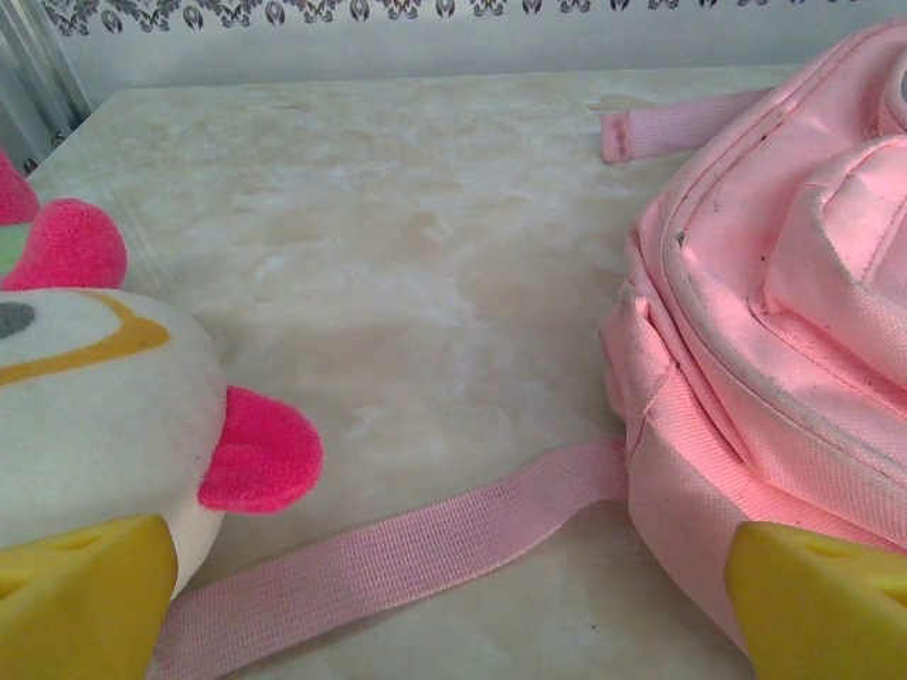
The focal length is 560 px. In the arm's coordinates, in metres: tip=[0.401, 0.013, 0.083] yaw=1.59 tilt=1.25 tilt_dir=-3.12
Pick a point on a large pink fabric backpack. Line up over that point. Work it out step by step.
Large pink fabric backpack: pixel (765, 284)
Where the gripper would land: (452, 670)
Error right in the picture ≈ 0.080 m
Error up in the picture ≈ 0.068 m
Picture right, in the arm's axes = (cos(yaw), sin(yaw)) = (cos(1.59), sin(1.59)) = (-0.019, 1.000)
Picture up, in the arm's axes = (-sin(yaw), cos(yaw)) = (-1.000, -0.019)
Move = error right × picture right + error up × picture up = 0.080 × (-0.019, 1.000) + 0.068 × (-1.000, -0.019) = (-0.070, 0.079) m
Target = tip + move = (0.401, 0.013) + (-0.070, 0.079) = (0.331, 0.092) m
Distance to move = √((-0.070)² + 0.079²) = 0.106 m
Lined up before the move (within 0.02 m)? 0.106 ≥ 0.02, so no
